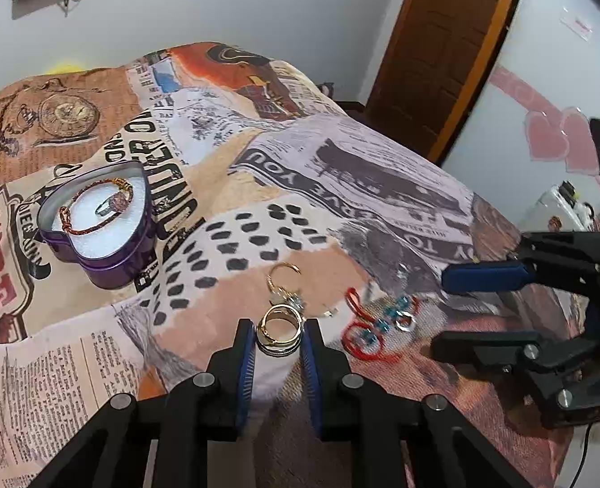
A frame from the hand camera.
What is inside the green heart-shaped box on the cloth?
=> The box is purple, not green; it holds jewellery.
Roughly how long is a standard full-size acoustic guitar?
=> A full-size acoustic guitar is about one metre long.
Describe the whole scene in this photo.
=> A black gripper holds a gold-coloured ring over a bed-like surface covered with a newspaper-print cloth. Other small pieces of jewellery lie nearby, some of them in an open purple box. A brown door and pale walls are in the background.
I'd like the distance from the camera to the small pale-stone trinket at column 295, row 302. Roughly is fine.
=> 14 cm
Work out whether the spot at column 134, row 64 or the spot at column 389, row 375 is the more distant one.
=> the spot at column 134, row 64
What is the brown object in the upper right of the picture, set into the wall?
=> A door
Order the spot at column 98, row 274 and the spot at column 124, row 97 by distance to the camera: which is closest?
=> the spot at column 98, row 274
